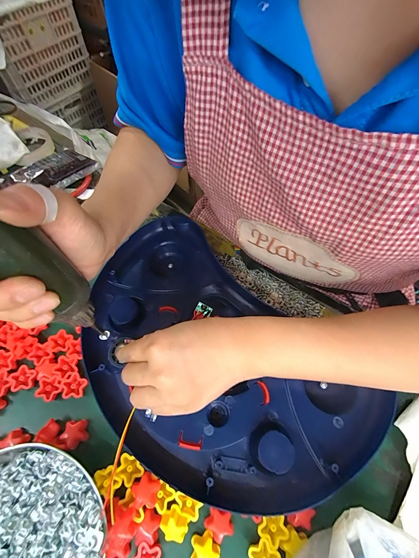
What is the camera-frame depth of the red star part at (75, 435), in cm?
25.6
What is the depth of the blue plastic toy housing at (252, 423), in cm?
27.8
